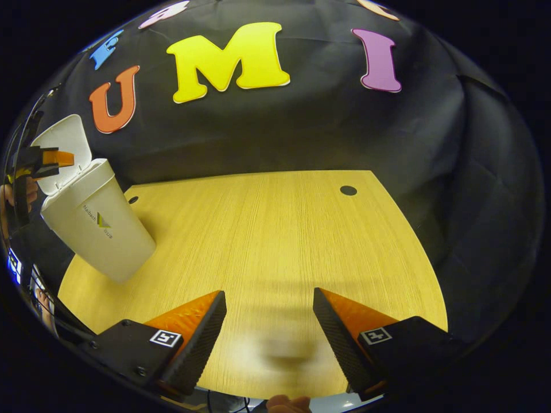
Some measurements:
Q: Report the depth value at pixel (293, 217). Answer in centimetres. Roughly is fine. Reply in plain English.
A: It's roughly 46 cm from the lens.
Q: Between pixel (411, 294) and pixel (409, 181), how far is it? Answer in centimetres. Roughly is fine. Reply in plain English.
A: Roughly 53 cm in a straight line.
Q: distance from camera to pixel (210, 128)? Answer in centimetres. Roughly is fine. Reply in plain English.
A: Its depth is about 50 cm.
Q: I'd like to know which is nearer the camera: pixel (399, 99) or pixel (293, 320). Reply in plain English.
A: pixel (293, 320)
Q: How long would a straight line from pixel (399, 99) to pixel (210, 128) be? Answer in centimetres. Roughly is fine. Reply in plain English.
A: ~62 cm
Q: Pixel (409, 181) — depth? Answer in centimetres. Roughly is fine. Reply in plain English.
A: Close to 58 cm.
